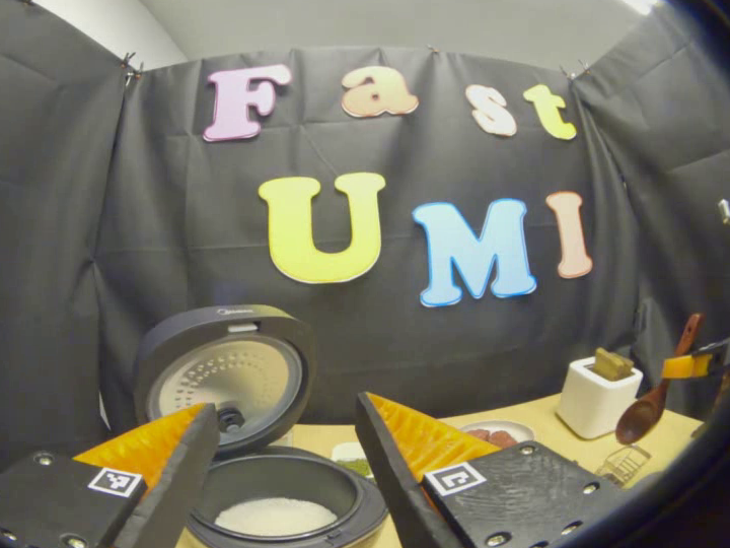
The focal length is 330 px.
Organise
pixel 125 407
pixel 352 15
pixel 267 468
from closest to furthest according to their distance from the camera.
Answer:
pixel 267 468 < pixel 125 407 < pixel 352 15

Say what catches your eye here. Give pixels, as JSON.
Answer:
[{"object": "white chopstick holder", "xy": [594, 396]}, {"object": "clear container", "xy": [624, 462]}, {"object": "rice cooker", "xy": [275, 524]}, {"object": "wooden spoon", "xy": [645, 417]}]

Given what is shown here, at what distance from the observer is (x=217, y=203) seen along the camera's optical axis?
0.83 metres

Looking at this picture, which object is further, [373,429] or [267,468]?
[267,468]

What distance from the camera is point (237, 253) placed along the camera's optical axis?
825 millimetres

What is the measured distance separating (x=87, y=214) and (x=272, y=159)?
24.48 inches

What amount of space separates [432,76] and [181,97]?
92.9cm

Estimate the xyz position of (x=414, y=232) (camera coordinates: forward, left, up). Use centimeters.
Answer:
(88.9, -13.9, 12.6)

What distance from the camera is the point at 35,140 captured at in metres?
0.45

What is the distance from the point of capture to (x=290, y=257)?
0.83 meters

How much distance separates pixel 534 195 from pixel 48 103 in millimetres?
1570

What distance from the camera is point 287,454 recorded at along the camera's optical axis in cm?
39.3

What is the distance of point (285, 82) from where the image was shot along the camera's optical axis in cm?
90.3

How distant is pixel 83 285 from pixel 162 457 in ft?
3.08

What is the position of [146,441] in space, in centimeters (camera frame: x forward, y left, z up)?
(9.0, 7.8, -7.9)

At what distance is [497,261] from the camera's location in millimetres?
900

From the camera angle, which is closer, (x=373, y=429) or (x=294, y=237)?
(x=373, y=429)

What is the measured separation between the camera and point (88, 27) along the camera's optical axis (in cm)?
79.4
